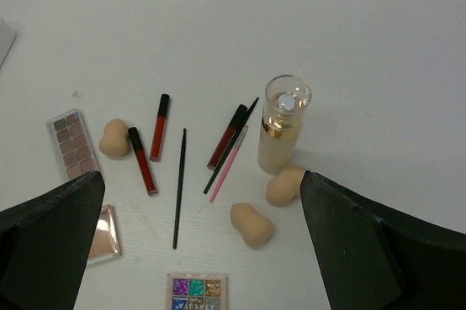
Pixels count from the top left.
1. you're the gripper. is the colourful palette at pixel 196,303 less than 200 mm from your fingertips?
no
